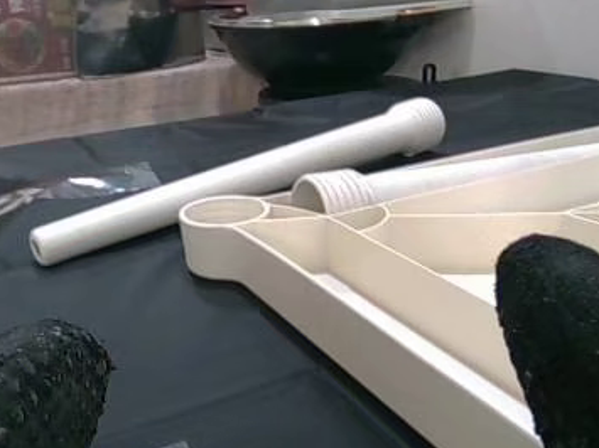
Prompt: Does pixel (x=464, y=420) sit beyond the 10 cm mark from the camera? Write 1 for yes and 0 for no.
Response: 1

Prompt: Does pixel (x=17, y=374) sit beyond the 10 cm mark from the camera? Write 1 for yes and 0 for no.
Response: 0

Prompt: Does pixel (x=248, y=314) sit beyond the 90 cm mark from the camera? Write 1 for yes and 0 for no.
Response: 0

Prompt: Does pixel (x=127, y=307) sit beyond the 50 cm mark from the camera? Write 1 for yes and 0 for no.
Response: 0

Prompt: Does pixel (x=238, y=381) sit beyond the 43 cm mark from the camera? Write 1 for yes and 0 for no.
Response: 0

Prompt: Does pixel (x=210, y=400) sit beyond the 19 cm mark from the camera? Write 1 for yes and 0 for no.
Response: 1

